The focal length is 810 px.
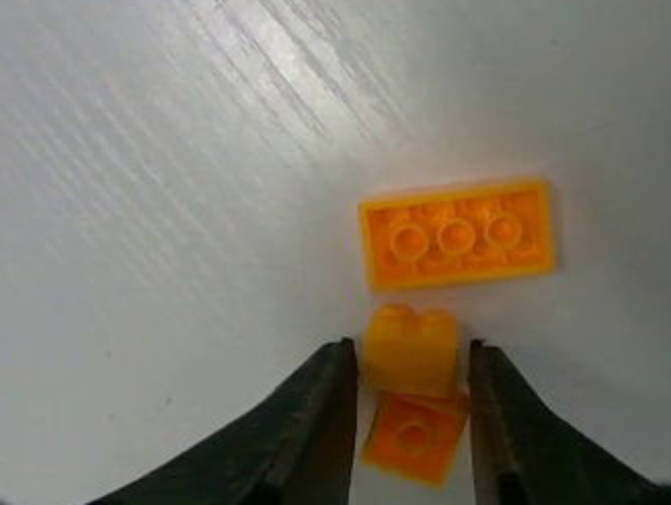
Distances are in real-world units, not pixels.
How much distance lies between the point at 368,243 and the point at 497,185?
24 millimetres

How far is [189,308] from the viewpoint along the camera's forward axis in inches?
6.06

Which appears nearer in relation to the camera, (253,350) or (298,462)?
(298,462)

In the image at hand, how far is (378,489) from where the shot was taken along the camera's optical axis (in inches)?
6.13

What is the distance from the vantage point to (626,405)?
0.145 m

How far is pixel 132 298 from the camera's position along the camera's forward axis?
155 mm

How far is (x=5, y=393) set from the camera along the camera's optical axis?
0.534ft

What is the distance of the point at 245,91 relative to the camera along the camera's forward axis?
144 millimetres

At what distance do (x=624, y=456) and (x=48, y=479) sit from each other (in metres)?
0.112

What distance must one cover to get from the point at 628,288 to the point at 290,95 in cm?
7.0

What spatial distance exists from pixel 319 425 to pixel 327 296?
45 millimetres

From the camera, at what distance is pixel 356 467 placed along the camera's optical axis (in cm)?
15.6

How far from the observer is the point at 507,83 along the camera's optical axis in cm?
13.7

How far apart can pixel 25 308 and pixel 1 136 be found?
3.2 cm

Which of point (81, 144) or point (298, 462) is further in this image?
point (81, 144)

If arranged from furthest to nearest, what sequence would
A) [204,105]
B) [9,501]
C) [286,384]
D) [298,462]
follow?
1. [9,501]
2. [204,105]
3. [286,384]
4. [298,462]

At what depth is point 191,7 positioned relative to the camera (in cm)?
14.3

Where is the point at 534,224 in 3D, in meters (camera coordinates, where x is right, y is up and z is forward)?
(0.034, 0.005, 0.136)

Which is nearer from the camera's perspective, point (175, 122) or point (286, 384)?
point (286, 384)

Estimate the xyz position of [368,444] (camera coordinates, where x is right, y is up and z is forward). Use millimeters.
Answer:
(6, -35, 147)

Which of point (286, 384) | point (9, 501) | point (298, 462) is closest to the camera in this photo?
point (298, 462)

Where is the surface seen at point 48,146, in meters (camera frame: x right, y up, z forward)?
(-0.051, 0.019, 0.152)
